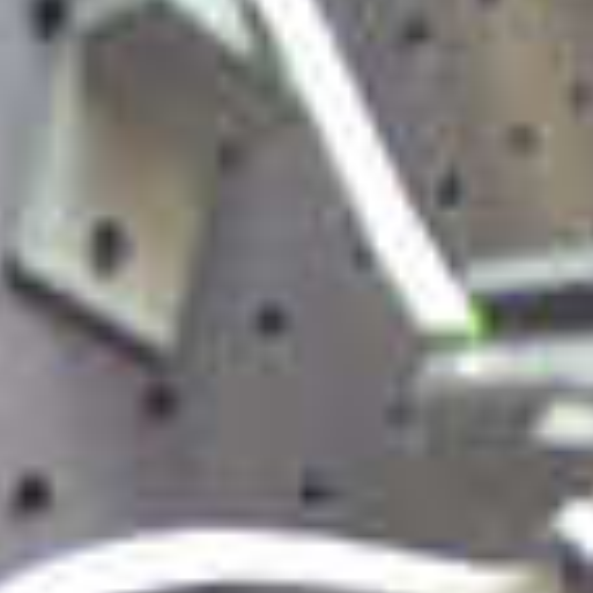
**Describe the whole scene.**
This is a blurry close-up of a greyish surface dotted with dark holes. A pale, angular piece with a hole in it is at the upper left, and a bright strip runs diagonally near the middle. More pale edges appear on the right, and a bright curved shape crosses the bottom.

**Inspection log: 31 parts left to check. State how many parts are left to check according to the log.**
31 parts

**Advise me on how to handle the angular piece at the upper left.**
Grip it gently, and check whether it's attached first.

**The surface at [213, 140] vs the surface at [358, 535]: is the first one nearer the camera? Reply YES or NO.**
YES

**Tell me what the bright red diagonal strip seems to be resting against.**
The bright diagonal strip is white, not red, and its lower end appears close to a pale horizontal edge.

